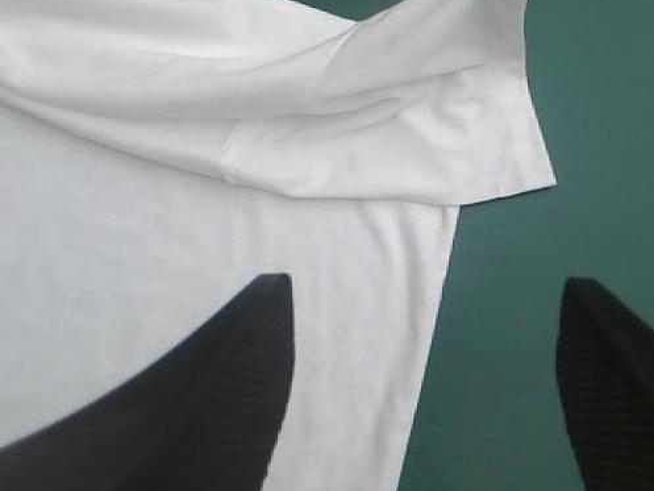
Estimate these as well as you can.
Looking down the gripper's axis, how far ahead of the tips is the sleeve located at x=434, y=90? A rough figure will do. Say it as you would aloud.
twenty-nine centimetres
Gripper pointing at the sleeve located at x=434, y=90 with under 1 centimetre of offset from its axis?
no
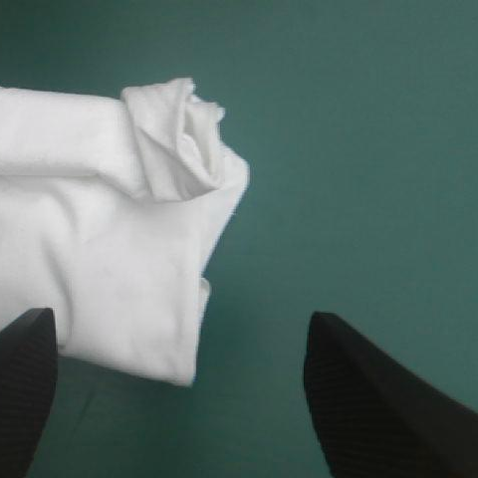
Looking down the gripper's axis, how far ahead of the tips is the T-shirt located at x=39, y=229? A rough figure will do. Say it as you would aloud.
ten centimetres
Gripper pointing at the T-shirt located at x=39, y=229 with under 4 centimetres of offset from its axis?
no
